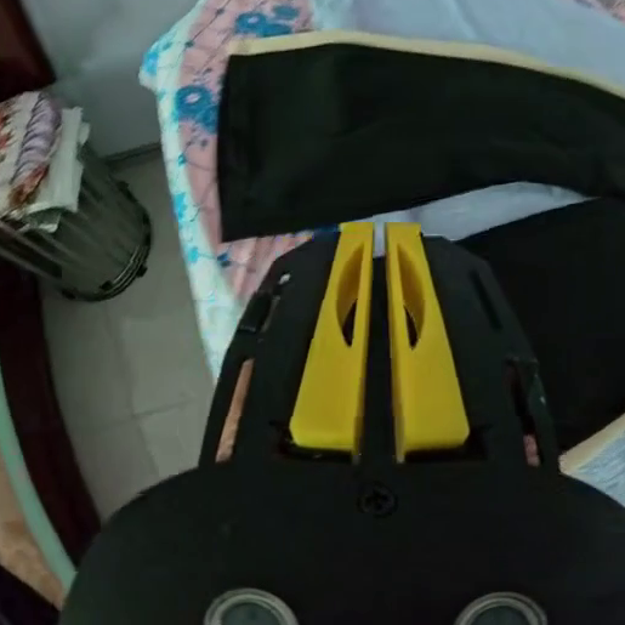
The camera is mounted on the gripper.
Q: I'd like the distance from the camera to the spot at pixel <370, 180>.
A: 38.7 cm
Q: I'd like the distance from the camera to the spot at pixel <365, 138>.
A: 39.0 cm
Q: I'd like the distance from the camera to the spot at pixel <385, 124>.
A: 39.7 cm
Q: I'd like the distance from the camera to the spot at pixel <183, 163>.
A: 39.3 cm
